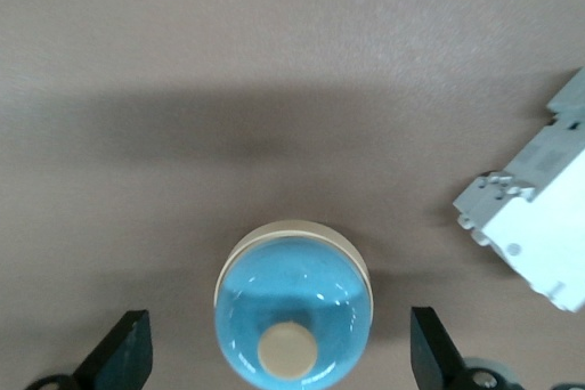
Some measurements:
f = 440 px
Relative to the hand, does the white breaker at column 575, row 222 fall on the left or right?
Right

Which way is the bell at column 294, row 323 from the fingertips, left or right, and how far, in inches?
Right: 0.2 in

depth from camera for the white breaker at column 575, row 222
Give it in inches.
Approx. 5.5 in

